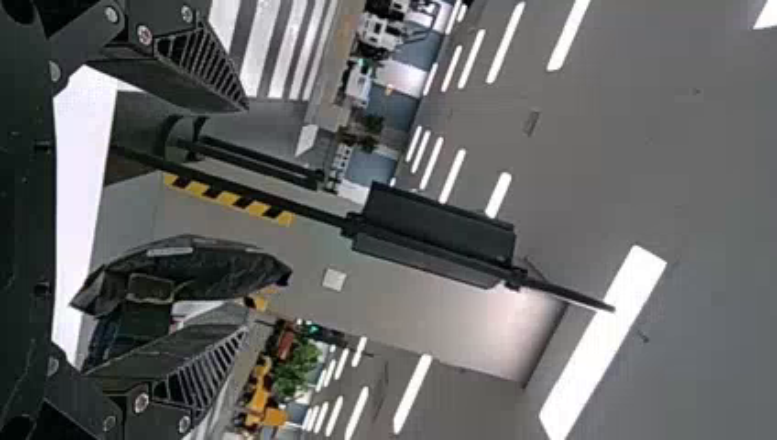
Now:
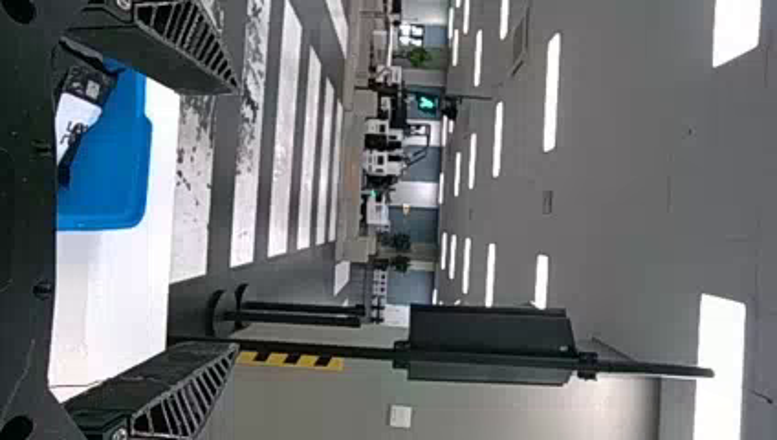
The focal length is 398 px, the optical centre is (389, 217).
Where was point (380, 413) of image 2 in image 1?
[316, 272]
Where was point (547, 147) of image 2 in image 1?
[551, 66]
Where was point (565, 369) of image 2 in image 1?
[495, 276]
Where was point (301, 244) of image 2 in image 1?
[273, 94]
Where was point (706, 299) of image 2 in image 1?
[636, 251]
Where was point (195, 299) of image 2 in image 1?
[148, 117]
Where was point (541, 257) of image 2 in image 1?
[505, 175]
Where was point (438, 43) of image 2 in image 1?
out of view
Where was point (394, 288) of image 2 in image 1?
[355, 167]
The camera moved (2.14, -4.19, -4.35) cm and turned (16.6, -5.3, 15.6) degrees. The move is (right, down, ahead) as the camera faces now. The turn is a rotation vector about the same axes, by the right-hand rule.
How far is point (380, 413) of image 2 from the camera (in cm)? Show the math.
Same point in image 1: (316, 272)
Lens distortion: small
Without the rotation = (316, 272) rotated by (-16.6, 5.3, -15.6) degrees = (384, 410)
Parallax in x = 384 - 380 = 4 px, too small to triangulate
Depth by eye: about 225.5 cm
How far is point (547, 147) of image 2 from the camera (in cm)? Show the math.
Same point in image 1: (551, 66)
Lens distortion: small
Without the rotation = (551, 66) rotated by (-16.6, 5.3, -15.6) degrees = (550, 143)
Parallax in y = 143 - 147 = -4 px, too small to triangulate
Depth by eye: about 415.3 cm
